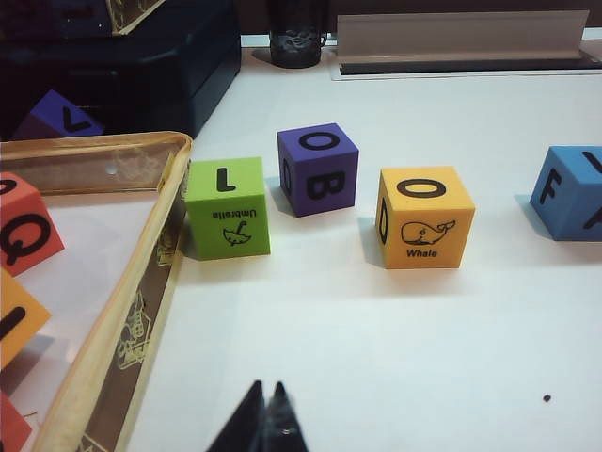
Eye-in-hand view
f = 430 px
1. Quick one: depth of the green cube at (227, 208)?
Looks like 27.4 centimetres.
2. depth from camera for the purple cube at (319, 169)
Looks like 31.7 centimetres.
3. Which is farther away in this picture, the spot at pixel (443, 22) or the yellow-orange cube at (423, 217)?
That's the spot at pixel (443, 22).
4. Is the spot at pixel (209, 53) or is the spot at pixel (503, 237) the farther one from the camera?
The spot at pixel (209, 53), it's more distant.
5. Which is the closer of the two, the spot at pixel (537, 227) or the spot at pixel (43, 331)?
The spot at pixel (43, 331) is closer to the camera.
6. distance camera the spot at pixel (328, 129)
Approximately 34.3 centimetres.
